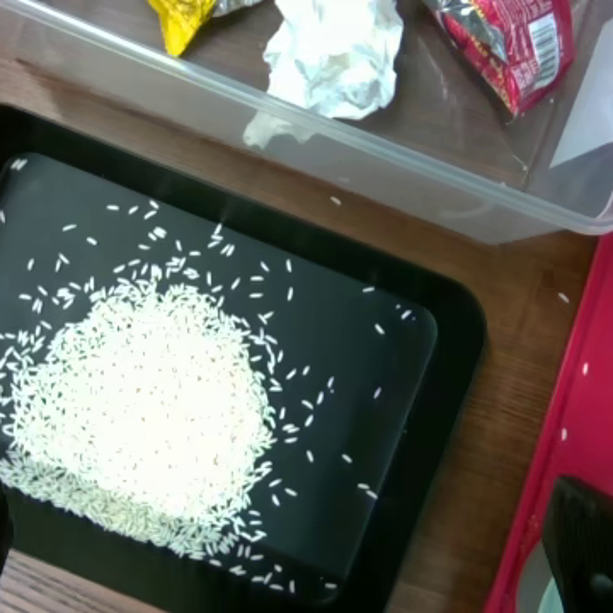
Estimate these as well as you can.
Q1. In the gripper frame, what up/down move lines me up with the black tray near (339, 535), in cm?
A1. For the arm to point straight at the black tray near (339, 535), its up/down shift in the gripper frame is 15.8cm down.

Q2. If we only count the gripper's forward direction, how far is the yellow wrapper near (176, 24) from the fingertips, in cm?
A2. Around 25.0cm forward.

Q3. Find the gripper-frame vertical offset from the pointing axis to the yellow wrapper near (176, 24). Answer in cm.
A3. It's 7.9cm up.

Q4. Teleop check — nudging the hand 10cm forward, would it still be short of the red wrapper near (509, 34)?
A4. yep

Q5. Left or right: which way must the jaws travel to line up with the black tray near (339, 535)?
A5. Right.

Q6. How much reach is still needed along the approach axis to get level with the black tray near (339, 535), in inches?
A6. I'd say 5.2in.

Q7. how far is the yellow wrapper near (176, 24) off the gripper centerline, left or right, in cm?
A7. That's 5.5cm to the left.

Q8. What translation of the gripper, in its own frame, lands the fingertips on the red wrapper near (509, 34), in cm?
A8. Shift 10.5cm to the right, 7.4cm up and 21.2cm forward.

